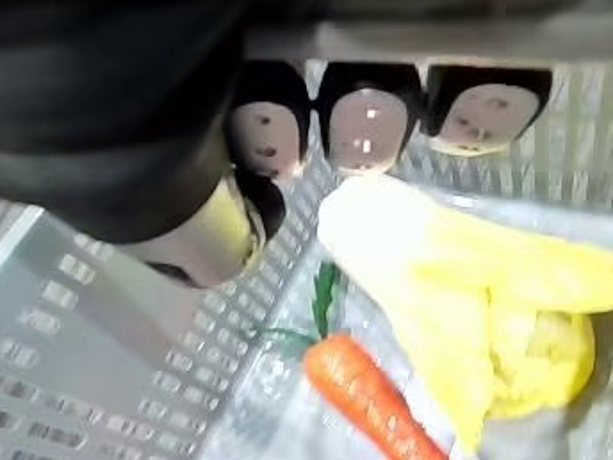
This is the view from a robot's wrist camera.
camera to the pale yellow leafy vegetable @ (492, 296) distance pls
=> about 28.9 centimetres
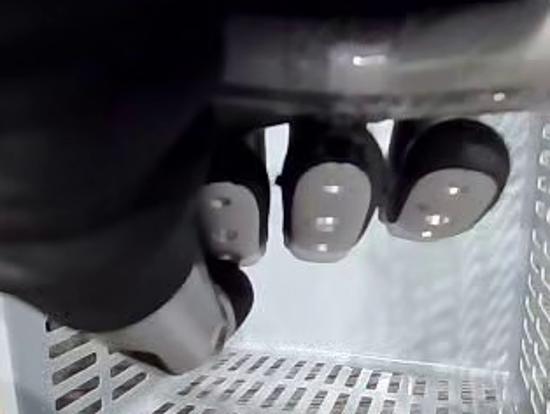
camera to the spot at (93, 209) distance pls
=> about 5.9 centimetres
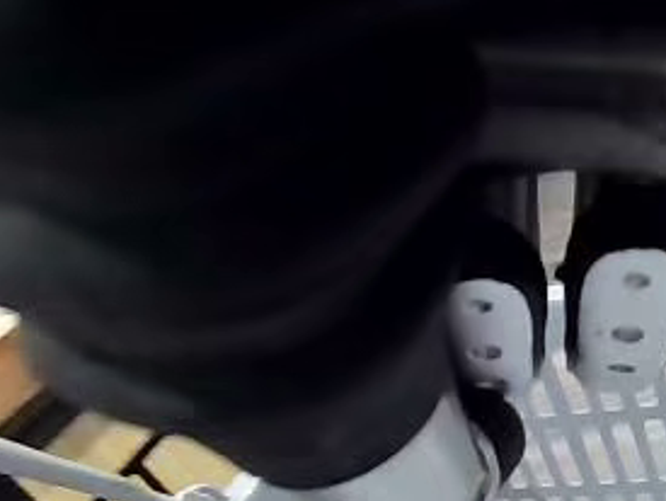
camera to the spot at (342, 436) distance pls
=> about 7.3 centimetres
